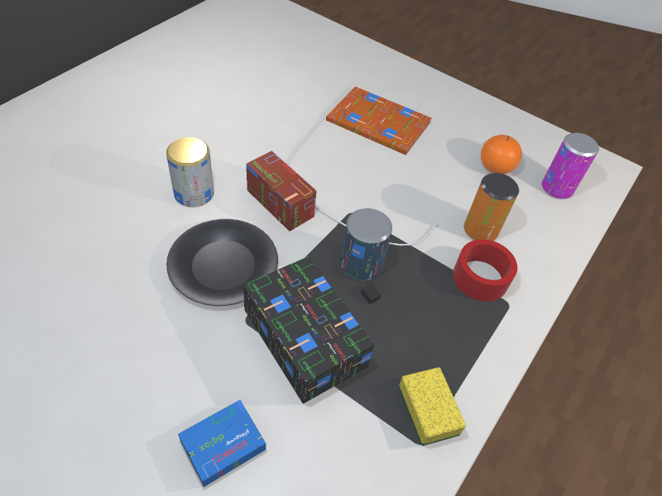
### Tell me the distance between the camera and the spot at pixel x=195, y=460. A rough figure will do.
0.75 m.

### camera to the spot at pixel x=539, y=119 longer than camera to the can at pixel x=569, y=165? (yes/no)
Yes.

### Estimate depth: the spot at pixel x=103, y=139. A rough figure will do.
1.15 m.

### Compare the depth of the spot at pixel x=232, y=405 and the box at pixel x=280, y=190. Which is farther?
The box at pixel x=280, y=190.

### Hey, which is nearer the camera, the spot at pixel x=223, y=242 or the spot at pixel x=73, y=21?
The spot at pixel x=223, y=242.

